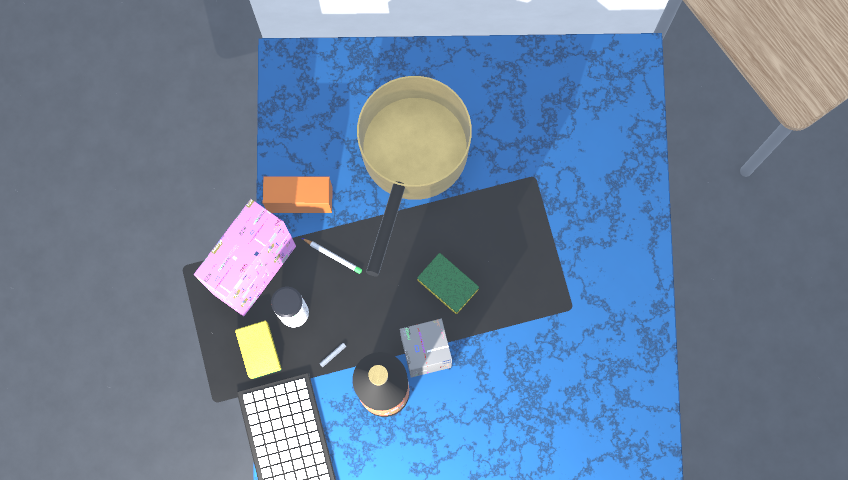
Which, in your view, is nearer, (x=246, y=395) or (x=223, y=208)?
(x=246, y=395)

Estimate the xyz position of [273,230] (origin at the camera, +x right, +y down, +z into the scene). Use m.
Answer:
(-0.247, -0.016, 2.278)

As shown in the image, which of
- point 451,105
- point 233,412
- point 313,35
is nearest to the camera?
point 451,105

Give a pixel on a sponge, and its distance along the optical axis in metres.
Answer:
[258, 349], 2.421 metres

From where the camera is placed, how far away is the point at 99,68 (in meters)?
3.454

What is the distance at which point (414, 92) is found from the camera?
2512 mm

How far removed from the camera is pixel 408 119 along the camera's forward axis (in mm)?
2534

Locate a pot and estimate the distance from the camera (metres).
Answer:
(411, 145), 2.525 metres

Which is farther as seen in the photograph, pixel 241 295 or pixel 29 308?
pixel 29 308

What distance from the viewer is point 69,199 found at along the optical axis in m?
3.389

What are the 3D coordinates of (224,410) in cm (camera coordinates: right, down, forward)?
(-47.3, 40.4, 328.9)

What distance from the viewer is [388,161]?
2519 millimetres

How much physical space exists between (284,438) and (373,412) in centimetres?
17.1

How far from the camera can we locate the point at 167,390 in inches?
129.86

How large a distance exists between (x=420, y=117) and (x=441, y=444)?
23.32 inches

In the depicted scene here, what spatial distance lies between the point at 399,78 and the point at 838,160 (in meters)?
1.436

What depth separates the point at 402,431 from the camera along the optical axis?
2.429m

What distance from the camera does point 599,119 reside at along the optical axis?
2537 millimetres

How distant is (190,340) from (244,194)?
1.240 feet
